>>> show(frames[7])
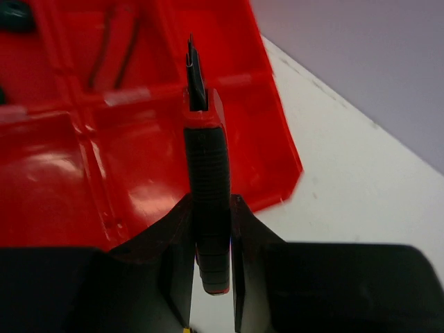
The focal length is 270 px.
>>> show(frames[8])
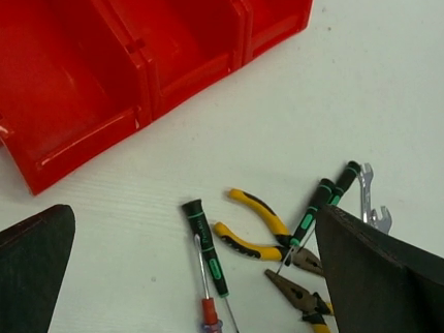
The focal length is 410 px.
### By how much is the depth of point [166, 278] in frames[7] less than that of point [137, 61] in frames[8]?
23.4 centimeters.

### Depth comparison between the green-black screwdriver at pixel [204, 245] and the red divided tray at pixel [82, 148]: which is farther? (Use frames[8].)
The green-black screwdriver.

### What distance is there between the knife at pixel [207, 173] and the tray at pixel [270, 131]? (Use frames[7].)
Around 28.5 centimeters.

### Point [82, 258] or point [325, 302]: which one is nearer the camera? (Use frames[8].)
Point [82, 258].

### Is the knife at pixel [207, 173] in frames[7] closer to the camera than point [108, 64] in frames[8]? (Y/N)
Y.

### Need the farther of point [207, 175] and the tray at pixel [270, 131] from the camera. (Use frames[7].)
The tray at pixel [270, 131].

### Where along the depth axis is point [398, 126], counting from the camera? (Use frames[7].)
Around 53.0 centimeters.

